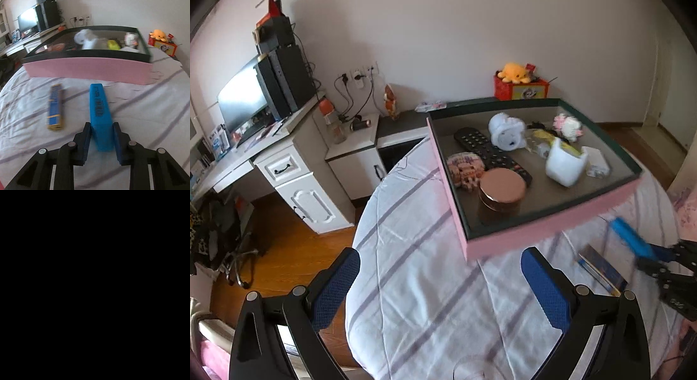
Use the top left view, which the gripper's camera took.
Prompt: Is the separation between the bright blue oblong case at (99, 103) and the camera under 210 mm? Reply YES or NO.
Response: YES

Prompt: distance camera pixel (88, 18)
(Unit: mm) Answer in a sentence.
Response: From where the picture was taken, pixel (88, 18) is about 973 mm away.

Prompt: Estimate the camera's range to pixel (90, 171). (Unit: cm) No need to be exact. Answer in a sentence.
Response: Along the camera's viewing axis, pixel (90, 171) is 8 cm out.

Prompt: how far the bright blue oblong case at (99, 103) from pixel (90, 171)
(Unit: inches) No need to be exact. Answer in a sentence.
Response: A straight line from the bright blue oblong case at (99, 103) to pixel (90, 171) would be 3 in long.

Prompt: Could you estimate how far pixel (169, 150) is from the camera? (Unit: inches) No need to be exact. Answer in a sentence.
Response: Pixel (169, 150) is at a depth of 3 in.

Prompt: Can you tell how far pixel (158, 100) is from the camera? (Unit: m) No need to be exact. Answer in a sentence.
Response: Pixel (158, 100) lies at roughly 0.13 m from the camera.

